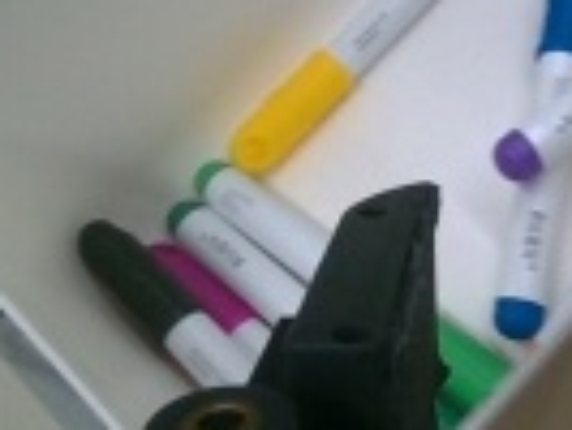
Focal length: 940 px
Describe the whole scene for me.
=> Several markers with white barrels and colorful caps or ends lie in a pale, box-like container. Their colors include yellow, green, black, magenta, purple and blue. A dark gripper part reaches in from the bottom of the view and hides some of the markers.
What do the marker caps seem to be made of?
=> Smooth, solid-colored plastic.
Depth of the yellow marker near <376, 32> from the viewer? Answer in cm. Roughly is fine.
=> Approx. 31 cm
I want to know how far pixel <341, 40> is from pixel <122, 62>. Answer in cm. Roughly is fine.
=> Approx. 7 cm
